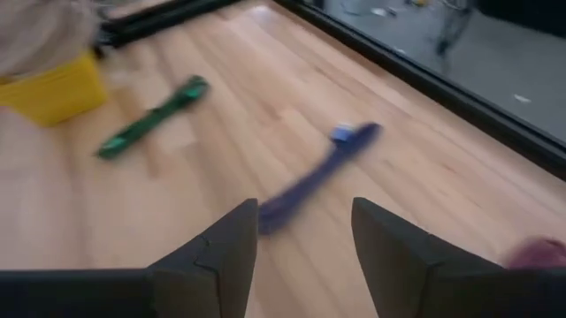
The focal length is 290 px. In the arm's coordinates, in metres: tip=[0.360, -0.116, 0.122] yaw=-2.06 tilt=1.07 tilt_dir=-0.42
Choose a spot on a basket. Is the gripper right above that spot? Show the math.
Basket: pixel (64, 92)
Where the gripper would land: (317, 306)
Error right in the picture ~ -0.300 m
Error up in the picture ~ 0.244 m
Picture right, in the arm's axes = (cos(yaw), sin(yaw)) = (cos(-2.06), sin(-2.06)) = (-0.470, -0.883)
Picture up, in the arm's axes = (-sin(yaw), cos(yaw)) = (0.883, -0.470)
Move = error right * picture right + error up * picture up = -0.300 * (-0.470, -0.883) + 0.244 * (0.883, -0.470) = (0.356, 0.150) m
New position = tip + move = (0.360, -0.116) + (0.356, 0.150) = (0.716, 0.034) m
Distance to move = sqrt(0.356**2 + 0.150**2) = 0.386 m
Lined up (within 0.02 m)? 0.386 >= 0.02, so no
